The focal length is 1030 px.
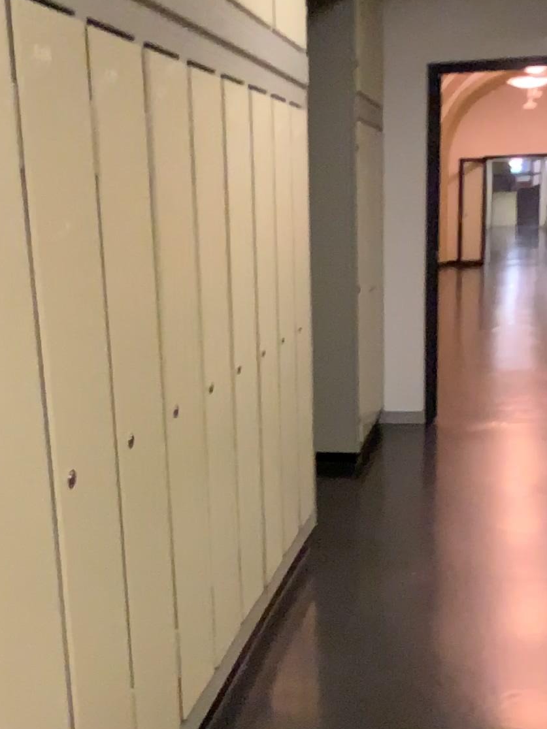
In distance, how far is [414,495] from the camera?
4906 millimetres

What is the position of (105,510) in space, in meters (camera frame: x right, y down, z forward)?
(-0.32, 0.28, 1.97)

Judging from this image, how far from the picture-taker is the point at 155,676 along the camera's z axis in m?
2.29

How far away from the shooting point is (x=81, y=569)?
1.86m

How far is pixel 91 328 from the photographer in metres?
1.93

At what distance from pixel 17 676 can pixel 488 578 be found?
2.59 meters

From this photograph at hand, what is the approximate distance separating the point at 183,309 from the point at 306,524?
1.87 m

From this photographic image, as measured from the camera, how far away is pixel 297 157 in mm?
3722

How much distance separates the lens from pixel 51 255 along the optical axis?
1780 millimetres

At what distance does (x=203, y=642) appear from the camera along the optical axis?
2715 millimetres

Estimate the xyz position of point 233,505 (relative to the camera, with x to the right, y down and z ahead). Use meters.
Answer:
(-0.12, 0.41, 2.98)

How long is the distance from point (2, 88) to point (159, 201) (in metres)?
0.72

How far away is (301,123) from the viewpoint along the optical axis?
381cm

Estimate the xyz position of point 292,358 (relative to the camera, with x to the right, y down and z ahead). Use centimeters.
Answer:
(7, -2, 376)

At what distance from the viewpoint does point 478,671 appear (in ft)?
10.3
